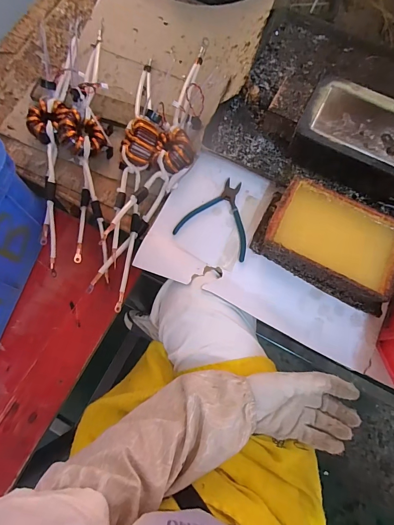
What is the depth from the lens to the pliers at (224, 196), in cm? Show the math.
Opposite edges: (240, 182), (240, 262)
True size across the view: about 14.0 cm
Size in pixels = 262 - 182 = 80 px
Focal length: about 320 px
Depth = focal length * true size / size in pixels = 320 * 14.0 / 80 = 56.0 cm
